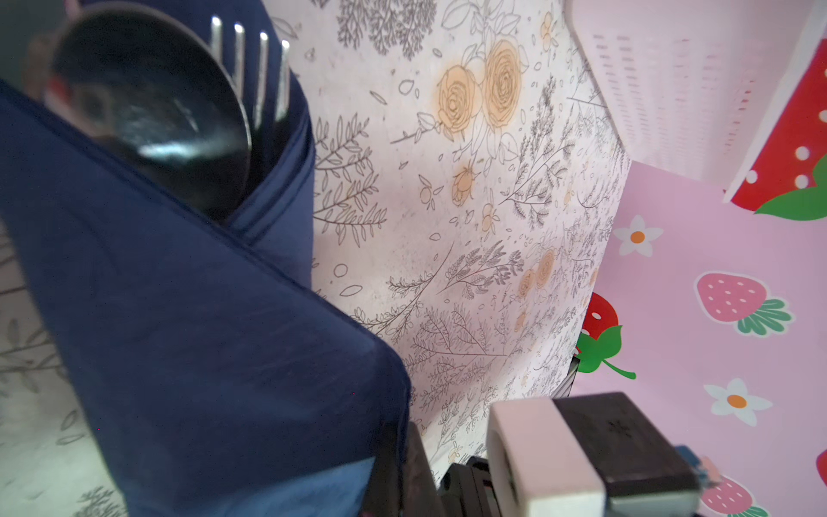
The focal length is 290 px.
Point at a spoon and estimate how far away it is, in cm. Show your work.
Position in the image: (139, 85)
Edge pixels: (121, 158), (201, 41)
Size in the image = √((201 − 121)² + (158 − 41)²) = 142 px
Real size ≈ 3.2 cm
Depth = focal length × real size / size in the image = 290 × 3.2 / 142 = 6.5 cm
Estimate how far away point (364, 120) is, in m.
0.109
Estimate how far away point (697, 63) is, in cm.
15.5
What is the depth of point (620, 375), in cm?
52.6
